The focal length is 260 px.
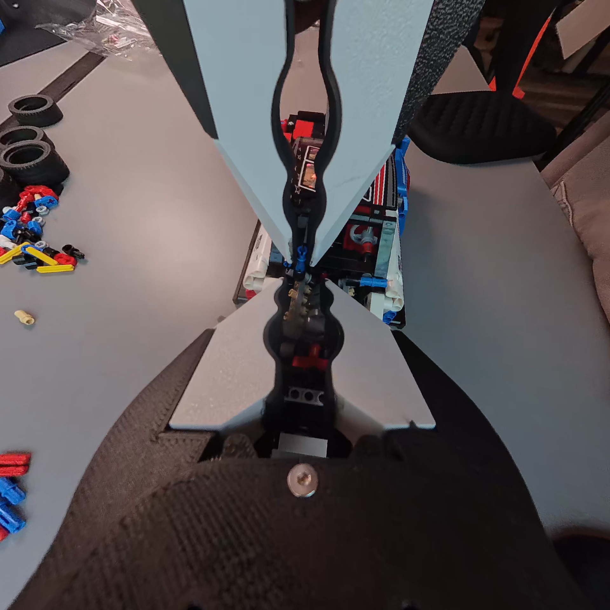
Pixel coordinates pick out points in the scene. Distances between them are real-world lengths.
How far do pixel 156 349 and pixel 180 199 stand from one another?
0.15 m

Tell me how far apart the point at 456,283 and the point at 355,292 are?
109mm

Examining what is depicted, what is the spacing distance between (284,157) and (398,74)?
40 millimetres

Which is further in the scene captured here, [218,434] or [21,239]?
[21,239]

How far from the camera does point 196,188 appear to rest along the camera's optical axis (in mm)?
251

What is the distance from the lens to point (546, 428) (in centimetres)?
16.2

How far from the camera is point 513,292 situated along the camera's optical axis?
213 millimetres

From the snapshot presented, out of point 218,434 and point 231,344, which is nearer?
point 218,434

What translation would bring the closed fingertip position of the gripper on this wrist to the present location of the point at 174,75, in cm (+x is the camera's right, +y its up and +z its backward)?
(-3.7, 5.0, 8.1)

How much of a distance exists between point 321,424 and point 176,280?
15.1 centimetres

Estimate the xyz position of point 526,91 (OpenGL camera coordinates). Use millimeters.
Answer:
(1811, 1749, -2095)

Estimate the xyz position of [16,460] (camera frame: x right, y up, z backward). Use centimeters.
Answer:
(-15.1, -8.2, -13.4)

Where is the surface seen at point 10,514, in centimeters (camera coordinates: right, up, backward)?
(-14.3, -10.1, -12.4)

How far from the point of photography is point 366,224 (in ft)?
0.51

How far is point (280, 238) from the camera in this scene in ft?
0.38

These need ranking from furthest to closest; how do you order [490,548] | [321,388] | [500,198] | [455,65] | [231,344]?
[455,65] → [500,198] → [321,388] → [231,344] → [490,548]

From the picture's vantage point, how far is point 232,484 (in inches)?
1.94

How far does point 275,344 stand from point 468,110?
403 mm

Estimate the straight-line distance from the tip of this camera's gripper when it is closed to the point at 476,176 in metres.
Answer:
0.27

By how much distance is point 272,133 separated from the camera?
8.3 cm

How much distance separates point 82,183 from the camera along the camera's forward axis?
0.24 metres

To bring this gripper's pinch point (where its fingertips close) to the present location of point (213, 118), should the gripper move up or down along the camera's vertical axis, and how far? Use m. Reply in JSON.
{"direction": "up", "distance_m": 0.044}

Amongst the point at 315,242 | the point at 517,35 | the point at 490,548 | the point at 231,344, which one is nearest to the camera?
the point at 490,548

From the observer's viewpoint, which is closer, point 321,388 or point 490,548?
point 490,548

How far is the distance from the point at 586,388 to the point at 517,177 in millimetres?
239

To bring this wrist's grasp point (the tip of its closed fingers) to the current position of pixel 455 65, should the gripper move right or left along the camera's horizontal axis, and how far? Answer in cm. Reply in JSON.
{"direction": "right", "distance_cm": 25.7}

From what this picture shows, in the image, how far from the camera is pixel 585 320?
0.20 m
